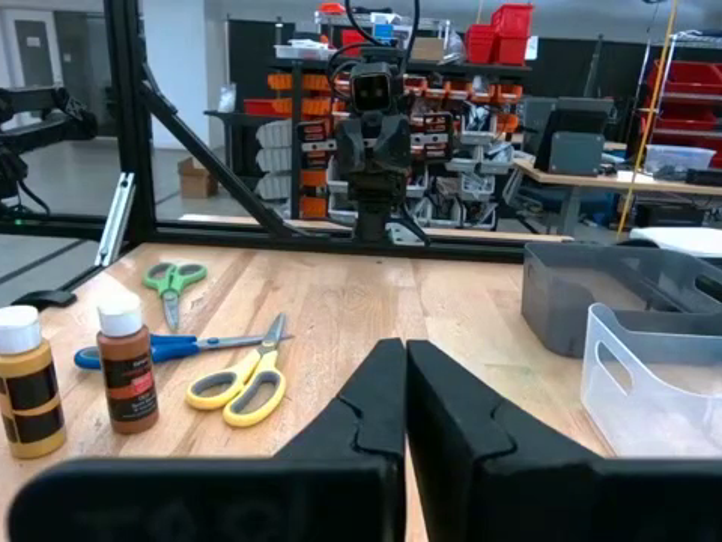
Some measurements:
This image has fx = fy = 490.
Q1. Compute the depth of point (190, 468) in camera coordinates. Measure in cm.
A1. Approx. 3.5 cm

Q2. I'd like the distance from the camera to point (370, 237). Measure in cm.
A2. Approx. 74.7 cm

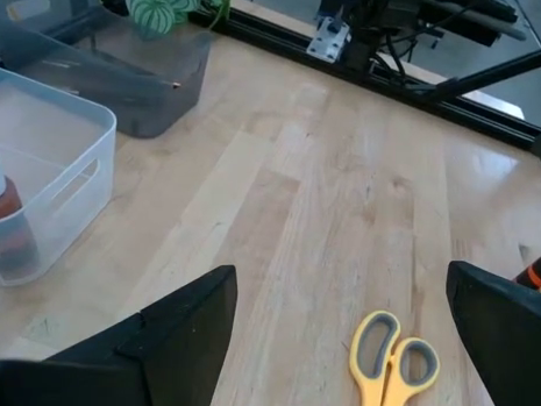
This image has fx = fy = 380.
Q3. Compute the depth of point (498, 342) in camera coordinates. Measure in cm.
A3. Approx. 7.8 cm

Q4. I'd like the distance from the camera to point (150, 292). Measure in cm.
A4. Approx. 30.7 cm

